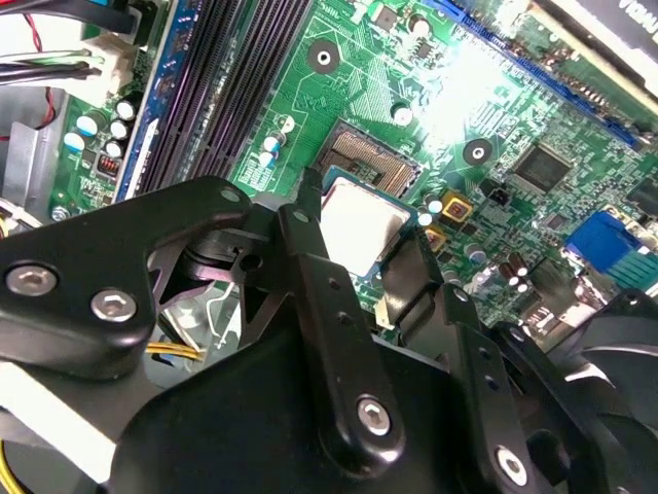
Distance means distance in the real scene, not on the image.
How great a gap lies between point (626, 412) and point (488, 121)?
11.7cm

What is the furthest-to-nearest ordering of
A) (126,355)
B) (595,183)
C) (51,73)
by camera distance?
1. (595,183)
2. (51,73)
3. (126,355)

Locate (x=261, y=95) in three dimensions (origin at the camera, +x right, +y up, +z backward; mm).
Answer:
(-26, 58, -156)

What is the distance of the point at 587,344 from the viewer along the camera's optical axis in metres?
0.158

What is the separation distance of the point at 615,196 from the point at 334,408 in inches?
7.22

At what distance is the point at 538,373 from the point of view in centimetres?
10.5

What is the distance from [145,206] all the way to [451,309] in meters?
0.082

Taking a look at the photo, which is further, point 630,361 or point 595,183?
point 595,183

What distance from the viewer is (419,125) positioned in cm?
16.6

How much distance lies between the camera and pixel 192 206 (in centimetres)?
9.5

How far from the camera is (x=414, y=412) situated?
0.077 metres

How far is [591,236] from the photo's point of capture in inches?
7.28

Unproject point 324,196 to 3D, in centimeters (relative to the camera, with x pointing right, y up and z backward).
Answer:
(-0.1, 1.7, -14.2)

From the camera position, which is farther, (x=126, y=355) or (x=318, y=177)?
(x=318, y=177)

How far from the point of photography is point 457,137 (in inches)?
6.63

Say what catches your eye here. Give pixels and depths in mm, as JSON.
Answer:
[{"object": "socket", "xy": [370, 156], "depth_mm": 171}]

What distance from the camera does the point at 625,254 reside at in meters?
0.167

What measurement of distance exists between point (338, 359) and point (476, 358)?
0.038 meters
